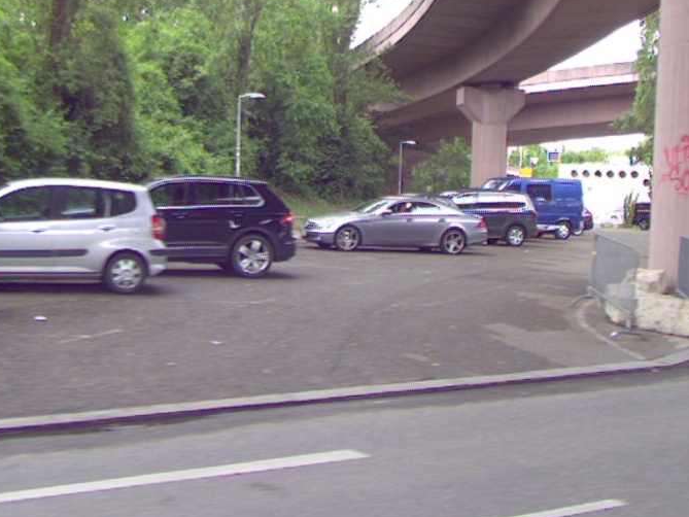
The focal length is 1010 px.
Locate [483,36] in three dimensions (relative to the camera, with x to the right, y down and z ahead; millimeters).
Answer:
(7409, -11625, 56185)

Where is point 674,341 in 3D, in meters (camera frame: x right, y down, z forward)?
(3.85, 0.94, 12.61)

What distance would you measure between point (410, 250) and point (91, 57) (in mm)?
9821

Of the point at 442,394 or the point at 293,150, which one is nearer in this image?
the point at 442,394

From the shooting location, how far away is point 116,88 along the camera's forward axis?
26973mm

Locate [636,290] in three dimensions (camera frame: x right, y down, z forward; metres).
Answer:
(3.75, 0.39, 13.77)

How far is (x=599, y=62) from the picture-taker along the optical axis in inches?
3164

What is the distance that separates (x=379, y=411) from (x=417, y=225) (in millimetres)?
18017

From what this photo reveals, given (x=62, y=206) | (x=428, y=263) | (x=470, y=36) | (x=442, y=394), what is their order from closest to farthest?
1. (x=442, y=394)
2. (x=62, y=206)
3. (x=428, y=263)
4. (x=470, y=36)

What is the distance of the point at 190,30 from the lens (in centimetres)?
4142

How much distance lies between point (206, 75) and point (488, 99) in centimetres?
2758

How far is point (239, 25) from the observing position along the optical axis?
121 feet

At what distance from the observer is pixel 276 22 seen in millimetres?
35667

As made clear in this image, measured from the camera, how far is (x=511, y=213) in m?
33.0

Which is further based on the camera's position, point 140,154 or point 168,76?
point 168,76

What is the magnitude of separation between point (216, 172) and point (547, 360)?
81.4ft

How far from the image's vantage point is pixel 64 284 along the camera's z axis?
13500mm

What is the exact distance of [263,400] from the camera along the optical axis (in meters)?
8.50

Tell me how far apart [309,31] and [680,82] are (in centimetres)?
3194

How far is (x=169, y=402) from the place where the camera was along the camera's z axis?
8085mm

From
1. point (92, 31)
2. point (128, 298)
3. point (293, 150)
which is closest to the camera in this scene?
point (128, 298)

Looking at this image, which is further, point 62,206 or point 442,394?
point 62,206

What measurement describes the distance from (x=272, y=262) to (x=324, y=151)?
92.9 feet
